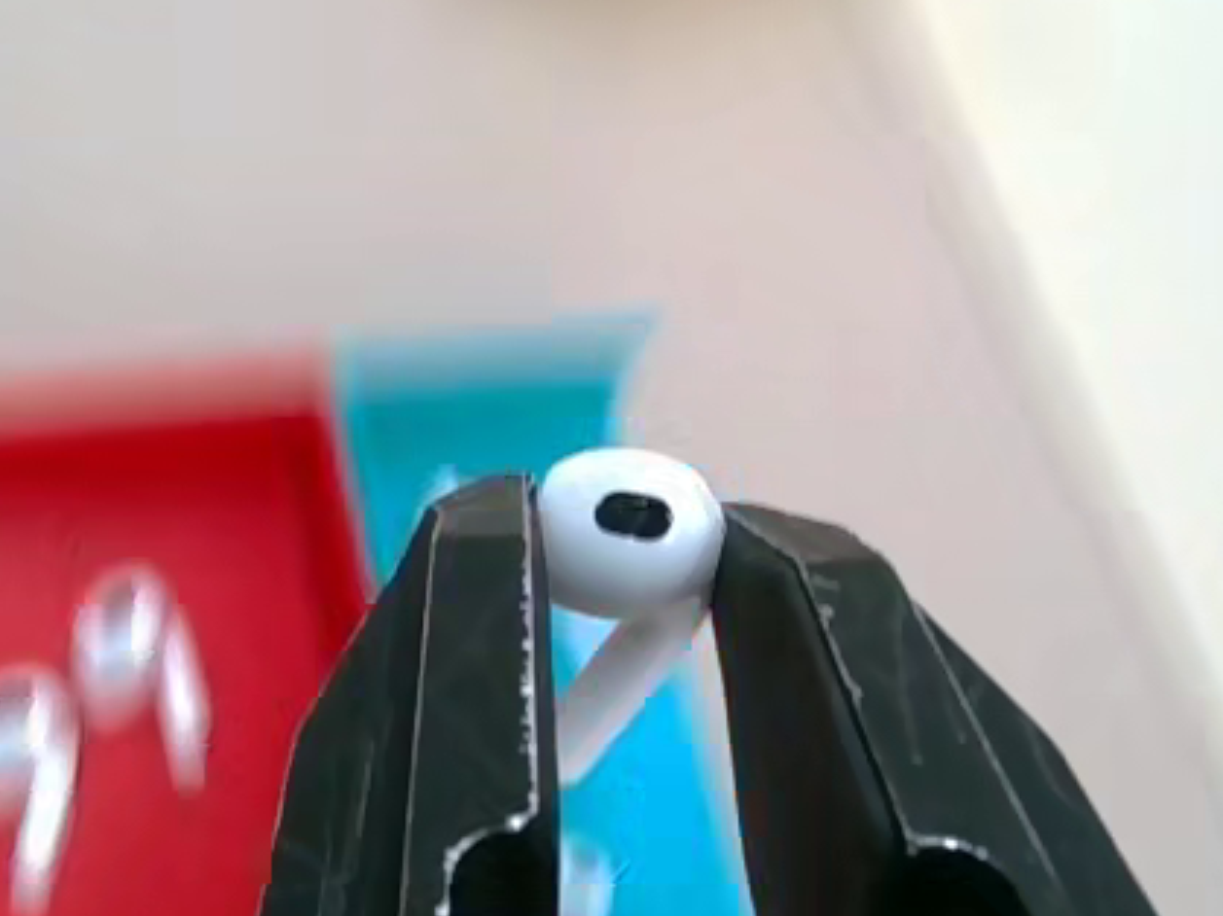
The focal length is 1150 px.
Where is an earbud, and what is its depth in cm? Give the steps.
Position in the image: (16, 713)
Opposite edges: (18, 669), (18, 914)
Size in pixels = 914 - 669 = 245 px
Actual size ~ 4.3 cm
Distance from the camera = focal length * actual size / size in pixels = 1150 * 4.3 / 245 = 20.2 cm
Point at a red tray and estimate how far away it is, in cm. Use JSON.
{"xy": [205, 476], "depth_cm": 23.7}
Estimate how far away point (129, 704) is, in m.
0.21
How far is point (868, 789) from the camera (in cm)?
6.4
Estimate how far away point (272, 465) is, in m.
0.24
